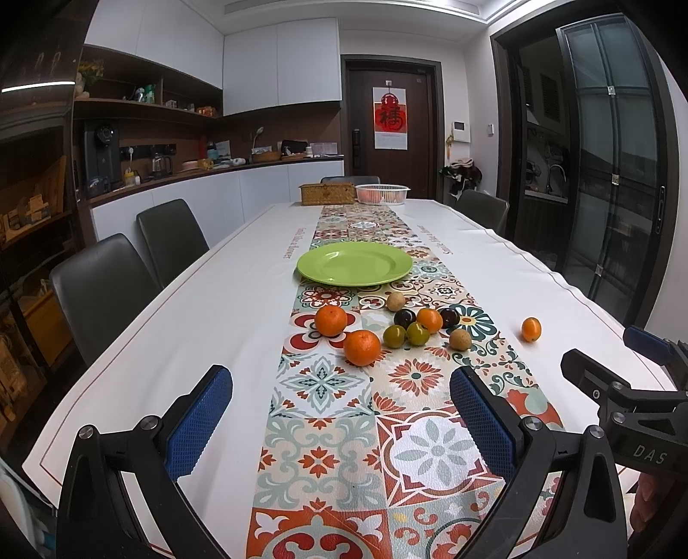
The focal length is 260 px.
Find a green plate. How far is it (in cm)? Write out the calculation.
Location: (355, 262)
Endpoints: (296, 264), (413, 264)
Span in the image = 413 − 296 = 117 px
Actual span ≈ 22.0 cm
Depth = focal length × actual span / span in the image = 260 × 22.0 / 117 = 48.9 cm
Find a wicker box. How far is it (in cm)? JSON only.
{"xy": [327, 194], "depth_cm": 118.8}
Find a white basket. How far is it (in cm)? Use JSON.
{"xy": [383, 194], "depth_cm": 115.1}
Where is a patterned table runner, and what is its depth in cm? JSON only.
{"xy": [336, 430], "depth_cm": 21.0}
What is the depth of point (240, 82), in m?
1.59
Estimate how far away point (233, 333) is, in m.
0.34
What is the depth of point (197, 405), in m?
0.08
